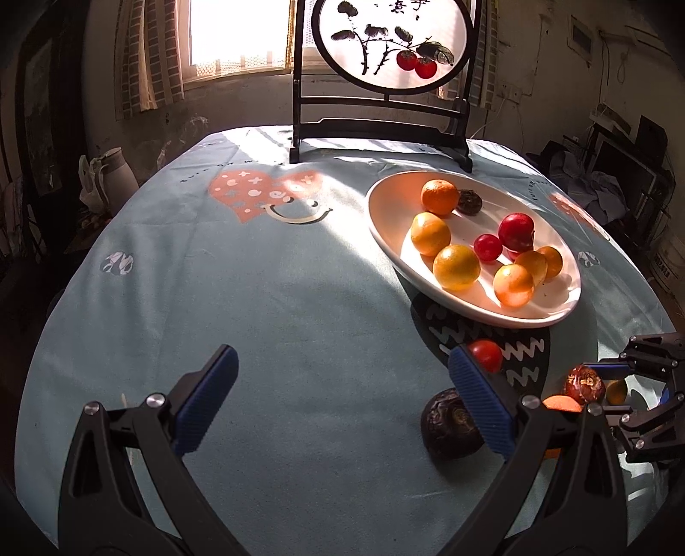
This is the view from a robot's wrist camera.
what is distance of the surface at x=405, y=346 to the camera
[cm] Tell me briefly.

The camera sees the surface at x=405, y=346 at a depth of 17.8 cm.

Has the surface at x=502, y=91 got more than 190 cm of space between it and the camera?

No.

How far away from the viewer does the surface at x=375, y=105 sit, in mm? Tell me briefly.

In camera coordinates, the surface at x=375, y=105 has a depth of 428 mm.

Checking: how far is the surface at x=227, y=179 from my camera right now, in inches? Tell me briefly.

The surface at x=227, y=179 appears at a camera distance of 13.0 in.

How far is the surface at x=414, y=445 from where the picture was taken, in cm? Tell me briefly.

The range from the camera to the surface at x=414, y=445 is 12.7 cm.

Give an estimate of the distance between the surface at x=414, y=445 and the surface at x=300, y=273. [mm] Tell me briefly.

The estimated distance from the surface at x=300, y=273 to the surface at x=414, y=445 is 159 mm.

